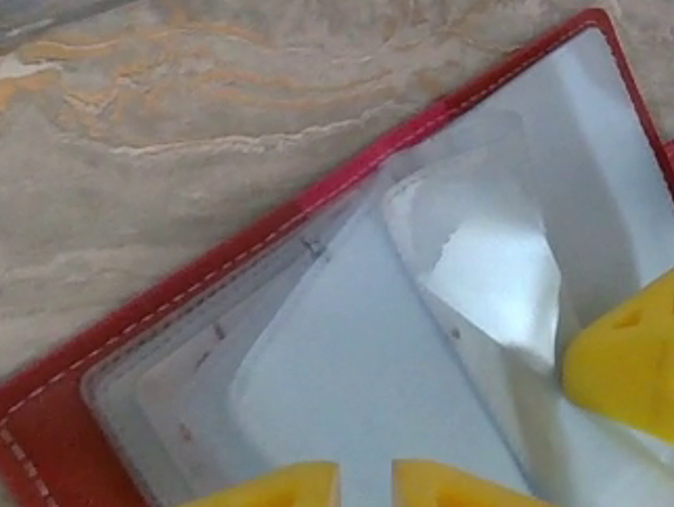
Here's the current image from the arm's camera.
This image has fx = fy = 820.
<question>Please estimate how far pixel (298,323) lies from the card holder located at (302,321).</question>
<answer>0.1 centimetres</answer>
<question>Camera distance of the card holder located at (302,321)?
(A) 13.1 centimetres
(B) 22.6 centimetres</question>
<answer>(A)</answer>
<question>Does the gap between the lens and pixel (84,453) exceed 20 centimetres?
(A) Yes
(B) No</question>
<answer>(B)</answer>
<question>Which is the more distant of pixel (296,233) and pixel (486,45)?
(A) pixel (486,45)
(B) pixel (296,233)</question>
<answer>(A)</answer>
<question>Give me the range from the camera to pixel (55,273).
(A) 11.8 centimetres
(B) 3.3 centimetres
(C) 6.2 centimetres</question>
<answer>(A)</answer>
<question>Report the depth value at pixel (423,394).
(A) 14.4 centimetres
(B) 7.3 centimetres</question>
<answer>(A)</answer>
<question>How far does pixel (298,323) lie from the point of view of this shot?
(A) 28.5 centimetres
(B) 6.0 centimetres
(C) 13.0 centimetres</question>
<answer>(C)</answer>
